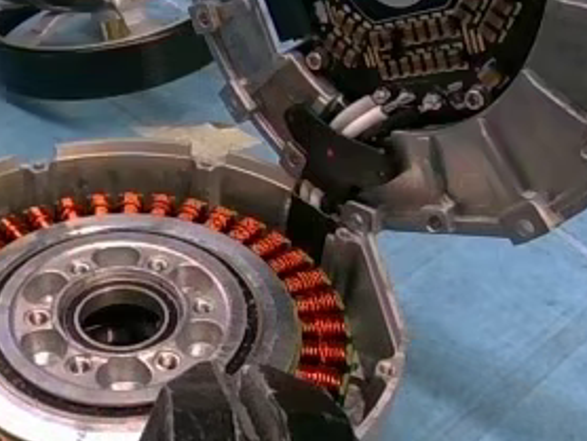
1. In this picture, how far from the camera is the surface at (336, 41)?
14.7 cm
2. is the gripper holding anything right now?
nothing that i can see
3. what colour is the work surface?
light blue
4. what depth is the lid seen at (448, 1) at
13.1 cm
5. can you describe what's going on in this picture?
an opened-up electric motor is sitting on a blue surface, with a ring of copper windings around a metal hub. the other part of its metal casing is at the upper right with a circuit board and some white wires inside, and there's another round part at the top left. dark gripper fingers poke in at the bottom.
